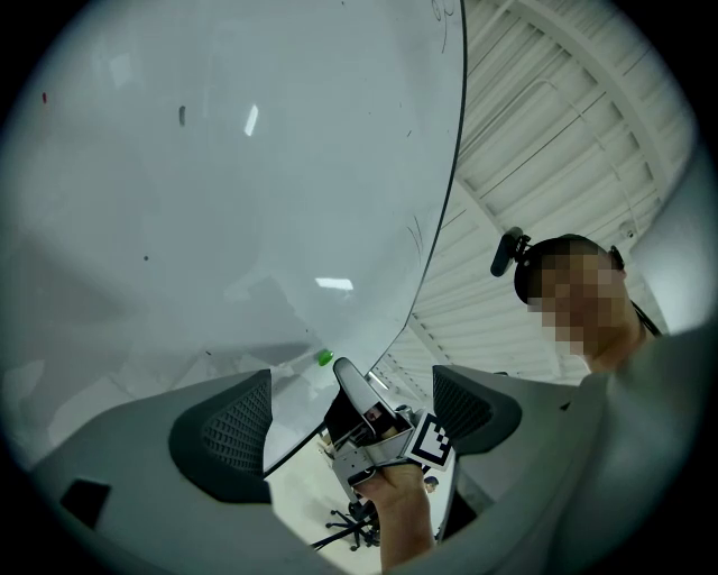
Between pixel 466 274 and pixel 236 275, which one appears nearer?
pixel 236 275

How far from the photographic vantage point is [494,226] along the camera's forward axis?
1095mm

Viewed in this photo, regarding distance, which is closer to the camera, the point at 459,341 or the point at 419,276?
the point at 419,276

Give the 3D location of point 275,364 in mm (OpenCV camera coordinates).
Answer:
(-92, 86, 167)

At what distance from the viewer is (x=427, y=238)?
0.412 metres

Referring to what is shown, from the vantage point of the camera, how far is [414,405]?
4087mm

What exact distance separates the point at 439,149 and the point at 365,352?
19.52 inches

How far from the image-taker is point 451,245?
1.615m

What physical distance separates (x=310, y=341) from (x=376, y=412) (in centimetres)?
11.9

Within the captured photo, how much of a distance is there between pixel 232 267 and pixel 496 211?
5.797ft

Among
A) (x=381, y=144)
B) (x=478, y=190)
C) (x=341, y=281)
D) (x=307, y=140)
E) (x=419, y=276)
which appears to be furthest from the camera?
(x=478, y=190)

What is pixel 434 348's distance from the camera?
2.594m

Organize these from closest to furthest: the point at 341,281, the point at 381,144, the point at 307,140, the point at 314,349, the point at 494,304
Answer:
the point at 307,140 < the point at 381,144 < the point at 341,281 < the point at 314,349 < the point at 494,304

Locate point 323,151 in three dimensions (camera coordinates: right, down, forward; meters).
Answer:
(-0.024, -0.095, 0.099)

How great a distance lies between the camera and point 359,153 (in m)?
0.122

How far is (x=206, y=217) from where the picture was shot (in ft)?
0.218

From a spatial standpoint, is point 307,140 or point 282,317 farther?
point 282,317

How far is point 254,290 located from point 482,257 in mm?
1879

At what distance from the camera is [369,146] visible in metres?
0.126

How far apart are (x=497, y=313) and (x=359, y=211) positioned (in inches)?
86.34

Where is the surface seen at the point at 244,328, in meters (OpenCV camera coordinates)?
(-0.090, 0.033, 0.116)

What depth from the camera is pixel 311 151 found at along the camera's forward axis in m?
0.092

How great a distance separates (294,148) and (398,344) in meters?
3.601
